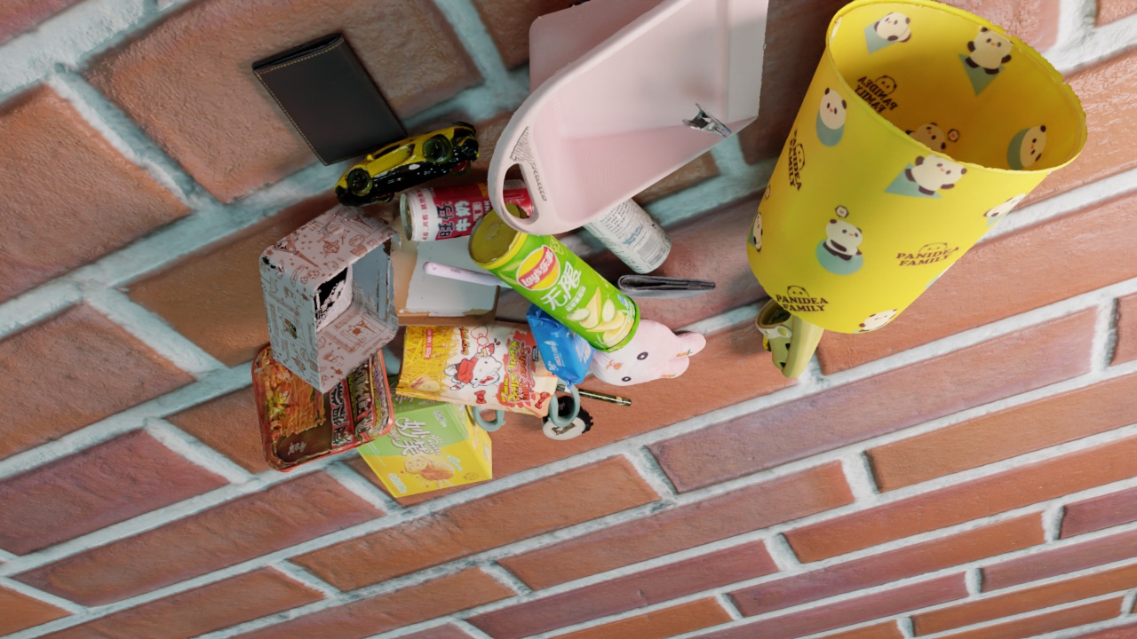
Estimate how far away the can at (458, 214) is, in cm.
84.0
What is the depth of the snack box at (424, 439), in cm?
115.7
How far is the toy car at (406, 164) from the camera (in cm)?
80.6
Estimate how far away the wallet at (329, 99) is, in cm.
77.1
